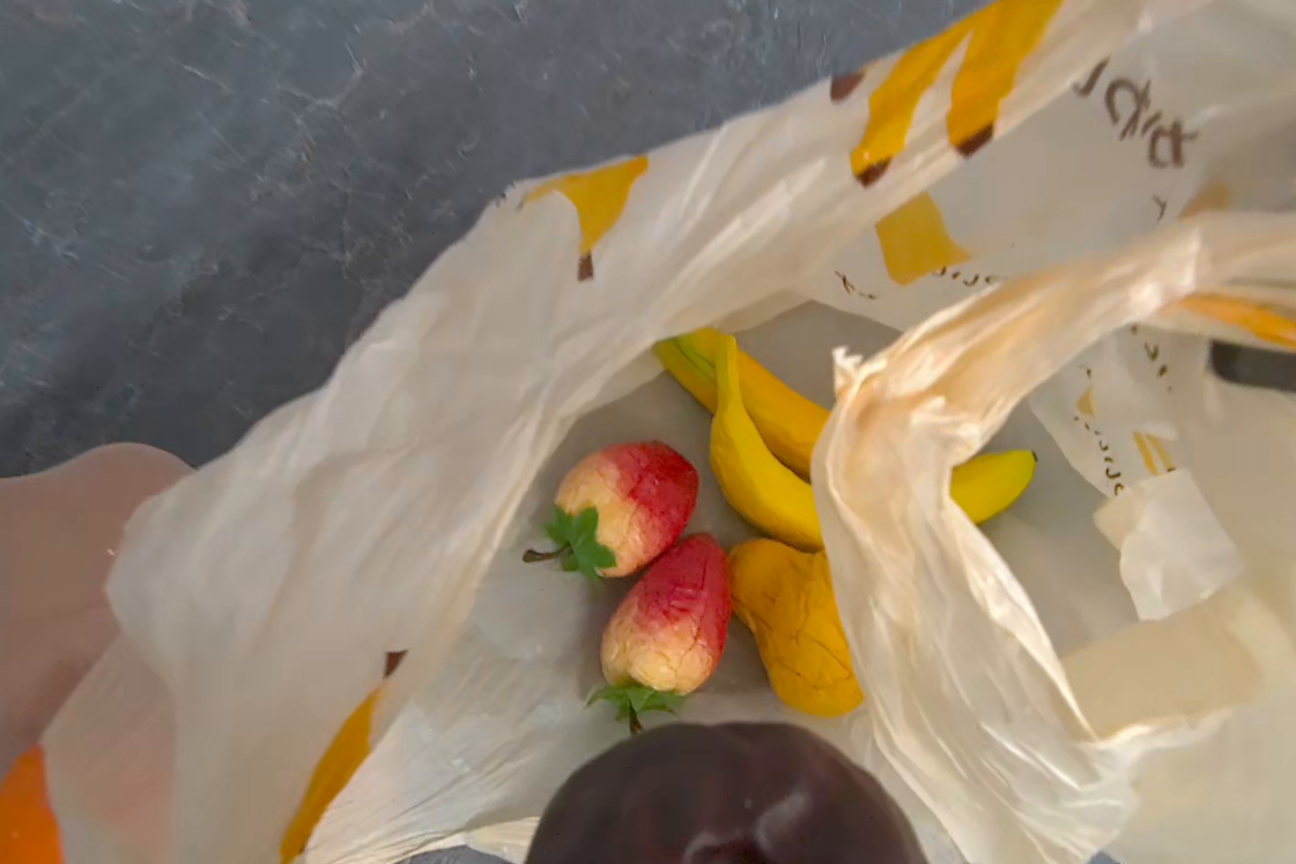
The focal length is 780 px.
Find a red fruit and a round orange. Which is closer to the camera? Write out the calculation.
Red fruit: at (626, 499), depth ≈ 31.7 cm
Round orange: at (24, 861), depth ≈ 22.4 cm
Depths: 22.4 < 31.7
Closer to the camera: round orange
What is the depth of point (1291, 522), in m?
0.119
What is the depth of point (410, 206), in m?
0.377
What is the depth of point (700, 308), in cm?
15.7
